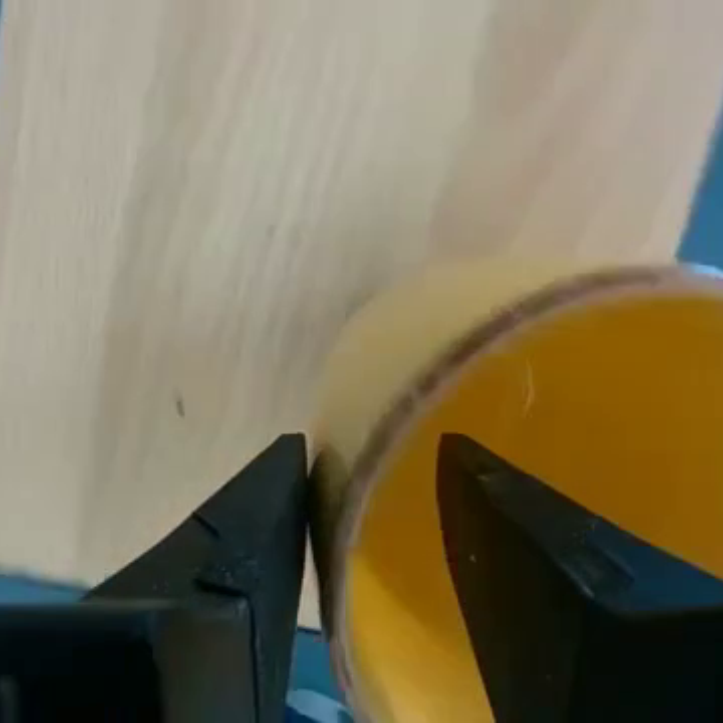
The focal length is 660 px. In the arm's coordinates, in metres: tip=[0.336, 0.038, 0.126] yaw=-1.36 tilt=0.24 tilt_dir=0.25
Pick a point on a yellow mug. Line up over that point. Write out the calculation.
Yellow mug: pixel (657, 384)
Where the gripper would land: (368, 388)
Error right in the picture ≈ 0.054 m
Error up in the picture ≈ 0.011 m
Picture right, in the arm's axes = (cos(yaw), sin(yaw)) = (cos(-1.36), sin(-1.36)) = (0.209, -0.978)
Picture up, in the arm's axes = (-sin(yaw), cos(yaw)) = (0.978, 0.209)
Move = error right * picture right + error up * picture up = 0.054 * (0.209, -0.978) + 0.011 * (0.978, 0.209) = (0.022, -0.051) m
Goal = tip + move = (0.336, 0.038) + (0.022, -0.051) = (0.358, -0.013) m
Length of the move = sqrt(0.022^2 + (-0.051)^2) = 0.056 m
Lined up before moving (within 0.02 m)? 0.056 >= 0.02, so no
